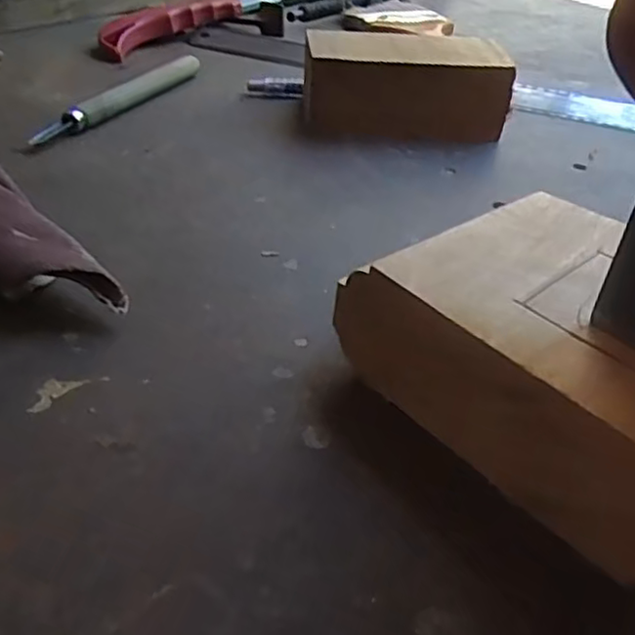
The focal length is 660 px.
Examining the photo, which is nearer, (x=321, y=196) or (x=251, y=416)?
(x=251, y=416)

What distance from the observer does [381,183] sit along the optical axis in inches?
11.79

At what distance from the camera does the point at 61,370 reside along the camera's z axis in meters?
0.186

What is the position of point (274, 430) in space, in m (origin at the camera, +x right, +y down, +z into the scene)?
(-0.011, 0.029, 0.171)

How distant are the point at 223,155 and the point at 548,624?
0.781ft

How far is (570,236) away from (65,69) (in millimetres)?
338

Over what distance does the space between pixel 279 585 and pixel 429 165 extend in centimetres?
22.7

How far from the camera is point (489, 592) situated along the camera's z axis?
0.139 m

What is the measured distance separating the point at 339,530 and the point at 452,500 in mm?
29

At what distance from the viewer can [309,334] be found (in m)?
0.204

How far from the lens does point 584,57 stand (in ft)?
1.569

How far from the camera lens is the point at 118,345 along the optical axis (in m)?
0.195

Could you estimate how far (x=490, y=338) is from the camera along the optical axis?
14.7cm

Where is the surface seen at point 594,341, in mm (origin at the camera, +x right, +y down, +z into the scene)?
(63, 5, 149)

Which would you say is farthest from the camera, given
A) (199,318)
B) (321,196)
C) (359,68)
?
(359,68)

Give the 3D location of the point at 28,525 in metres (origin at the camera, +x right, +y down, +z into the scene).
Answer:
(-0.063, 0.045, 0.145)

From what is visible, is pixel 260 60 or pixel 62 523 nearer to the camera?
pixel 62 523

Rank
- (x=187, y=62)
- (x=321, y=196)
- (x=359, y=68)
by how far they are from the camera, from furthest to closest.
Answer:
(x=187, y=62), (x=359, y=68), (x=321, y=196)

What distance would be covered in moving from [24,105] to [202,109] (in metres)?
0.093

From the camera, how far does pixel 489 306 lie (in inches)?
6.19

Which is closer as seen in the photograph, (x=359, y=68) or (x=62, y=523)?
(x=62, y=523)

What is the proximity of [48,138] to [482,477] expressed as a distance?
0.822ft

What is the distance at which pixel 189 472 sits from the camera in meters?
0.159
